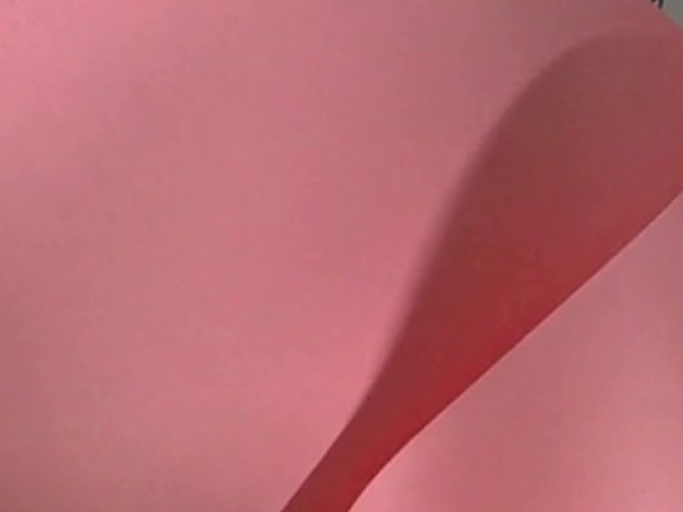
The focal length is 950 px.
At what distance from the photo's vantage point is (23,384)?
0.083 metres

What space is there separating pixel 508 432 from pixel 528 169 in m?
0.029

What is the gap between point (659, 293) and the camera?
0.371 ft

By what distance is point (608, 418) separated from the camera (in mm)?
107

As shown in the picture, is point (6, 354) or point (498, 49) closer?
point (6, 354)

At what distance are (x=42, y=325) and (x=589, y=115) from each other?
6.6 centimetres

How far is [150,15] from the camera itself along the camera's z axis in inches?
3.60

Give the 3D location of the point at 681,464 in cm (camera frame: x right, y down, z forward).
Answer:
(4.1, 2.5, 11.3)

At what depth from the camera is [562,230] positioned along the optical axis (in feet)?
0.357

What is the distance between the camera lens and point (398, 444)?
9.7cm

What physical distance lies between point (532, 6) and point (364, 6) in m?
0.021

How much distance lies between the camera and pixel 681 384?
0.114 meters

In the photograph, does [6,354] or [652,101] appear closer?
[6,354]

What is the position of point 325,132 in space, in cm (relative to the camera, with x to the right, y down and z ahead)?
(-0.2, -1.2, 9.8)

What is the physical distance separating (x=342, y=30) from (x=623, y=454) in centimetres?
5.6

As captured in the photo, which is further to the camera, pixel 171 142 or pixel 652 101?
pixel 652 101

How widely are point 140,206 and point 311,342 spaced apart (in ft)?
0.070

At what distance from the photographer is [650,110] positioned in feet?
0.382

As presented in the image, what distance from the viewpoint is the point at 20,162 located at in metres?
0.085

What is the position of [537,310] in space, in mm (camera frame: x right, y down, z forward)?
(21, 6, 106)
